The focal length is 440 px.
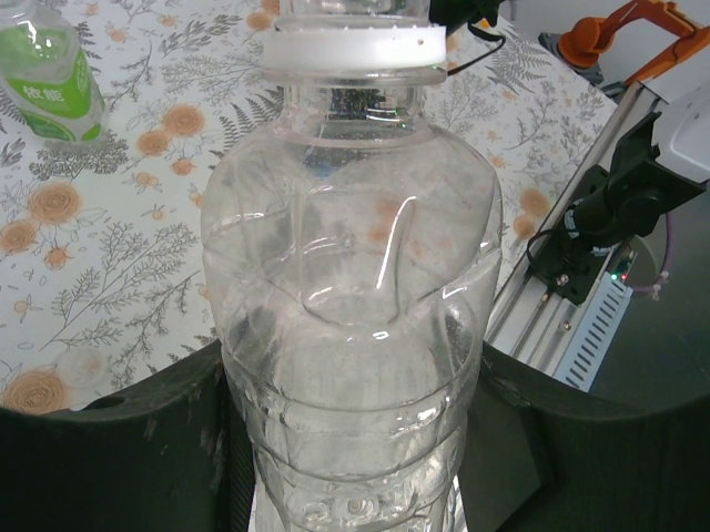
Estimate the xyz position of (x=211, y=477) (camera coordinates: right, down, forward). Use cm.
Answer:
(-2.7, 4.1, 8.5)

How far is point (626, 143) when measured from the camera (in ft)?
1.372

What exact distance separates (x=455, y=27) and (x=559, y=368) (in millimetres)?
343

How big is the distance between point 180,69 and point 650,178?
1.596 ft

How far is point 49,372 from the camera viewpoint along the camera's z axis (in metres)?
0.341

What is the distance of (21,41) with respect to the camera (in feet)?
1.011

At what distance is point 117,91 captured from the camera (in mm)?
447

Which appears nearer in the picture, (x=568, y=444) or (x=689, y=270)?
(x=568, y=444)

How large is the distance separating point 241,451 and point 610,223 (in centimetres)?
46.6

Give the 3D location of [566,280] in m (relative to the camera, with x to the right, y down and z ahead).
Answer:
(0.237, 0.015, 0.475)

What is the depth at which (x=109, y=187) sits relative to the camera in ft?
1.338

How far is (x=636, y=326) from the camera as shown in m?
0.491

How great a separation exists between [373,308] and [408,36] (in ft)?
0.158

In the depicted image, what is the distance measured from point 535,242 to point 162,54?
47.0 centimetres

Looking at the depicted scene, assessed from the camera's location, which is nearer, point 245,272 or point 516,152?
point 245,272

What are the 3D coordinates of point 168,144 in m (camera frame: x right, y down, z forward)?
(-0.185, -0.124, 0.438)

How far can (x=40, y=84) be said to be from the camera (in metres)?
0.330

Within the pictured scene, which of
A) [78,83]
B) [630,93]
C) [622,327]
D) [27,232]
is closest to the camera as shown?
[78,83]

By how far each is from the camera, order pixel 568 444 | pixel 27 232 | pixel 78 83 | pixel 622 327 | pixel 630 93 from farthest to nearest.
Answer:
pixel 630 93 → pixel 622 327 → pixel 27 232 → pixel 78 83 → pixel 568 444

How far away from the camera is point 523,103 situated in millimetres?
583

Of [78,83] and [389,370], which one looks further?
[78,83]

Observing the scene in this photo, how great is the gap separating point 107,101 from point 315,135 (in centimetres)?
45.7

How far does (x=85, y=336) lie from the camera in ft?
1.171
